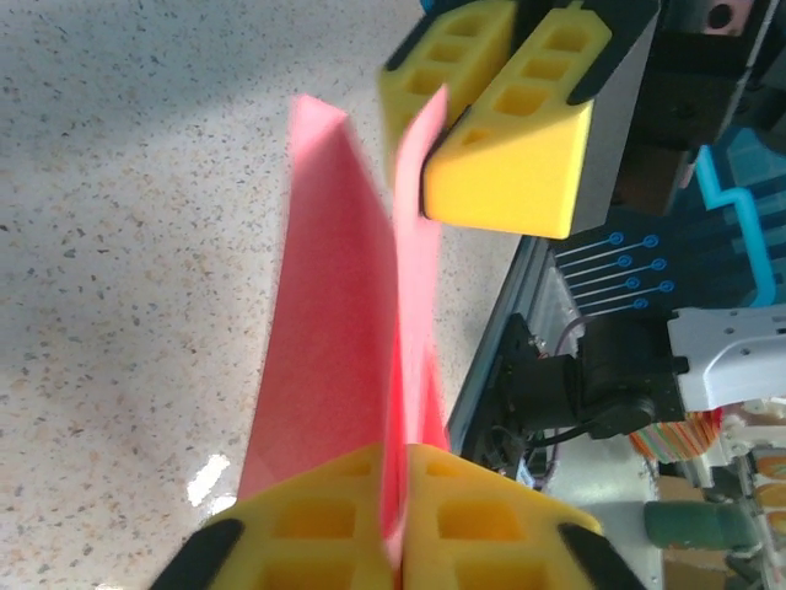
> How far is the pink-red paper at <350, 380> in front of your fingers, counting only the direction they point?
About 0.024 metres, forward only.
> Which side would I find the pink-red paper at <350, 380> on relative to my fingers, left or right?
Left, no doubt.
